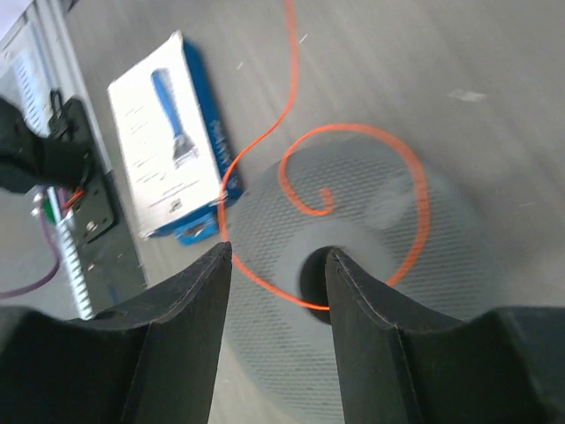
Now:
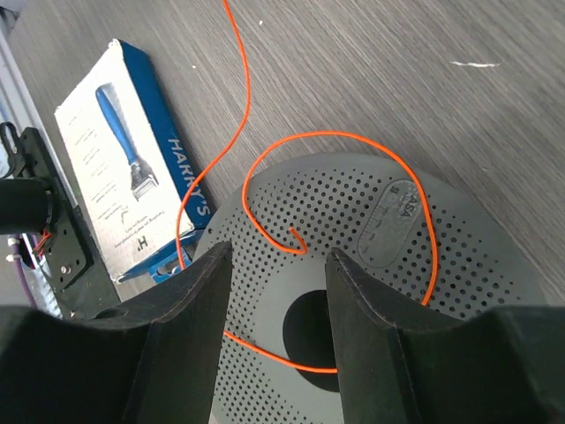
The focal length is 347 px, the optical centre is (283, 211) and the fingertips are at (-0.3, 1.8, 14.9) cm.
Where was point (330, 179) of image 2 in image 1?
[348, 164]
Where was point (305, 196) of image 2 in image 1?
[328, 175]
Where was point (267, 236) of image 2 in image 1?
[295, 202]
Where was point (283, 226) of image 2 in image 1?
[308, 195]
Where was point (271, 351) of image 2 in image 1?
[287, 291]
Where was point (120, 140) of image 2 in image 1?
[168, 116]
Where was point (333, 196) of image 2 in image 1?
[349, 176]
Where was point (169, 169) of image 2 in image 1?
[211, 145]
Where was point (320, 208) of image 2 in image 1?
[338, 183]
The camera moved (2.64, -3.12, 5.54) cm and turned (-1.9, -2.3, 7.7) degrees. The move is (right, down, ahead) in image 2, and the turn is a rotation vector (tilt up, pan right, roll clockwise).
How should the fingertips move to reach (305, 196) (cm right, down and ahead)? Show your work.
Same point in image 1: (328, 175)
Lens distortion: small
Corrected for the turn = (328, 175) rotated by (1.9, 2.3, -7.7) degrees = (336, 156)
Shift in y = 156 − 196 = -40 px
Pixels from centre = 156 − 211 = -55 px
Depth = (focal length × move down − pixels from centre × move ahead) / shift = (347 × (-3.12) − (-55) × 5.54) / (-40) = (-1082.64 − (-304.7)) / (-40) = -777.94 / (-40) = 19.4 cm
Right of the camera = (x − centre x) × depth / focal length = (305 − 283) × 19.4 / 347 = 1.2 cm
Down from the camera = (y − centre y) × depth / focal length = (196 − 211) × 19.4 / 347 = -0.8 cm
Offset = (right, down, depth) − fingertips = (1.2, -0.8, 19.4) − (-0.3, 1.8, 14.9) = (1.5, -2.6, 4.5) cm
Between the fingers? no
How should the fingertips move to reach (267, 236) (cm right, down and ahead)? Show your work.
Same point in image 1: (295, 202)
Lens distortion: small
Corrected for the turn = (295, 202) rotated by (1.9, 2.3, -7.7) degrees = (307, 188)
Shift in y = 188 − 236 = -48 px
Pixels from centre = 188 − 211 = -23 px
Depth = (focal length × move down − pixels from centre × move ahead) / shift = (347 × (-3.12) − (-23) × 5.54) / (-48) = (-1082.64 − (-127.42)) / (-48) = -955.22 / (-48) = 19.9 cm
Right of the camera = (x − centre x) × depth / focal length = (267 − 283) × 19.9 / 347 = -0.9 cm
Down from the camera = (y − centre y) × depth / focal length = (236 − 211) × 19.9 / 347 = 1.4 cm
Offset = (right, down, depth) − fingertips = (-0.9, 1.4, 19.9) − (-0.3, 1.8, 14.9) = (-0.6, -0.4, 5.0) cm
Between the fingers? no
